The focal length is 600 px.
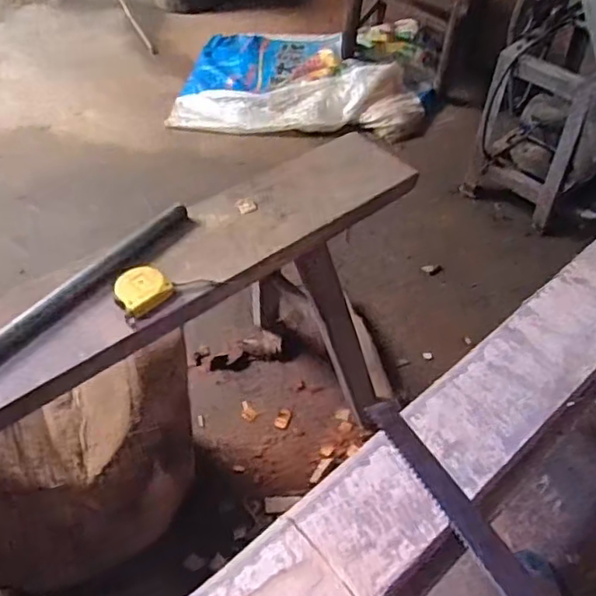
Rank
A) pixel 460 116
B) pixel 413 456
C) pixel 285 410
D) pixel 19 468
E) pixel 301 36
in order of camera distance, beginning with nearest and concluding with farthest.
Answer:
pixel 413 456, pixel 19 468, pixel 285 410, pixel 460 116, pixel 301 36

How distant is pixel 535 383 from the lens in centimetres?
58.7

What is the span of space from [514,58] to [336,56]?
2.411ft

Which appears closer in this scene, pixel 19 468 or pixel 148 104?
pixel 19 468

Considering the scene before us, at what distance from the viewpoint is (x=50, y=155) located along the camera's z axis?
1.838 m

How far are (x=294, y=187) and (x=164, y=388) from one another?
0.345m

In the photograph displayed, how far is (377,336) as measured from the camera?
1.285 meters

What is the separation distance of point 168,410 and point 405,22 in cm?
164.7

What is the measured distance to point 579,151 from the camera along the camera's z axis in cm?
129.4

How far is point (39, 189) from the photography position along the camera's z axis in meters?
1.734

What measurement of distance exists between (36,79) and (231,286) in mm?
1697

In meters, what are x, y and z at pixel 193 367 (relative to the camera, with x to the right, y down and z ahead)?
(-0.212, 0.144, 1.253)

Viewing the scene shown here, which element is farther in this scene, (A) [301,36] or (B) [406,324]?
(A) [301,36]

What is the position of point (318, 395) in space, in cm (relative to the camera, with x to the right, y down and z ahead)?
(4.3, 19.7, 121.0)

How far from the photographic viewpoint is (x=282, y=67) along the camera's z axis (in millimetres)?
2011

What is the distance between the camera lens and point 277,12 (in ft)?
7.437

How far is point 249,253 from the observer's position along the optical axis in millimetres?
781

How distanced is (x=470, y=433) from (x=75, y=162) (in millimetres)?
1564

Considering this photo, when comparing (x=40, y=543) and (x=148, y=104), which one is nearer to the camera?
(x=40, y=543)

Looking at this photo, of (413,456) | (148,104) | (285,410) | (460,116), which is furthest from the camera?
(148,104)

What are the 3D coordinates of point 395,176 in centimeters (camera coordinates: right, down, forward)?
(14.9, -18.4, 90.5)

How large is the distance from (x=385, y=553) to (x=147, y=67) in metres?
1.971

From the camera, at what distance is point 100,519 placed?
851 millimetres
